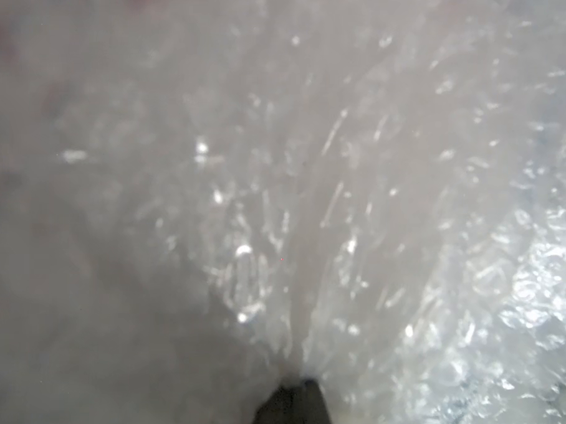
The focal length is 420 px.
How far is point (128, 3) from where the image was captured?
0.057 metres

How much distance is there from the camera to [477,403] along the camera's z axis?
0.460 feet

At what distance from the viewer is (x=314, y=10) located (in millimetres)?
68

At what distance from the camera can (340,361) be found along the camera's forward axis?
9.9 centimetres

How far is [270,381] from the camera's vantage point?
3.47 inches
